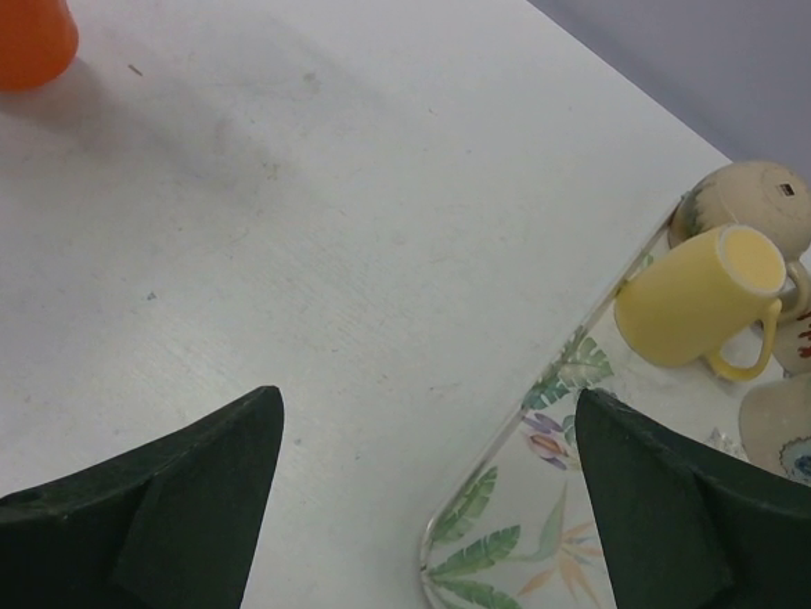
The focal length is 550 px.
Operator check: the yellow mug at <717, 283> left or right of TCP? Right.
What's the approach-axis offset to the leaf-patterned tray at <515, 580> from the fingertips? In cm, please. 1.8 centimeters.
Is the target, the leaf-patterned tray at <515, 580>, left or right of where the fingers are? Right.
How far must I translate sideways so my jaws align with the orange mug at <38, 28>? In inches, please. 9.5 inches left.
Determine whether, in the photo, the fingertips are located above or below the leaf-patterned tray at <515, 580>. Above.
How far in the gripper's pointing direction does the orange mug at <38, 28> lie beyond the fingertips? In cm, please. 26.8 centimeters.
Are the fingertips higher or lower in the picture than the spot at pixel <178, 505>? Higher.
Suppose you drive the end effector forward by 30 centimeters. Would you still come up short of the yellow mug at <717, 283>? No.
